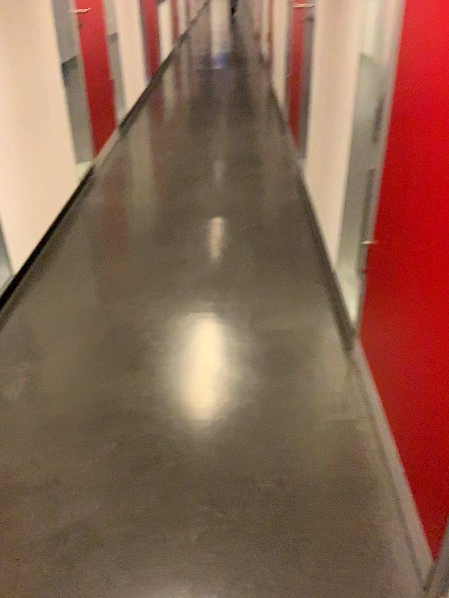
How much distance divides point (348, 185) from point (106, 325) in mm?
1160

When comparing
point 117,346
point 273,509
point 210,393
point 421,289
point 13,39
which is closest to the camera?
point 421,289

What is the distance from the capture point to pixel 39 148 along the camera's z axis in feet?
9.92

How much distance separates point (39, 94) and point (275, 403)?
2201 millimetres

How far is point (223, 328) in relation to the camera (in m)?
2.38

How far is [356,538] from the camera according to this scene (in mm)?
1489

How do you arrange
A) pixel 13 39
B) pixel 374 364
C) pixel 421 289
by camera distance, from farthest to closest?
pixel 13 39 → pixel 374 364 → pixel 421 289

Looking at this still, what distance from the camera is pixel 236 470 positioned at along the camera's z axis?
5.57 ft

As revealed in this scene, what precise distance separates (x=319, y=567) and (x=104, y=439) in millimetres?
782

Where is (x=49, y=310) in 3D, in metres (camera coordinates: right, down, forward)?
(-0.79, 0.05, 2.51)

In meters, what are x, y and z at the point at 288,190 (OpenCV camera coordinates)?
(0.44, -0.74, 3.80)

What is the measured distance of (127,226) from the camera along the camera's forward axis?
3.32 m

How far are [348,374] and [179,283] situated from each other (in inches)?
39.8

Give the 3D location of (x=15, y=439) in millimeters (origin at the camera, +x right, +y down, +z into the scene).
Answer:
(-685, 463, 1812)

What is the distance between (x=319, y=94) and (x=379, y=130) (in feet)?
3.29

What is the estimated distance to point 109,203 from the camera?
12.0ft

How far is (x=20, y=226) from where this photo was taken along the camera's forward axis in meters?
2.74

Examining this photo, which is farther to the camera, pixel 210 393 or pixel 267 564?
pixel 210 393

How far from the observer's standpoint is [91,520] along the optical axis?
1.54m

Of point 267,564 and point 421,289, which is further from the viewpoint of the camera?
point 267,564

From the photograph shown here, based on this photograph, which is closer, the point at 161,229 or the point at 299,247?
the point at 299,247

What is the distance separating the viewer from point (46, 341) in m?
2.30

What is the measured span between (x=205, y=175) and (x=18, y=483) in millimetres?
2940
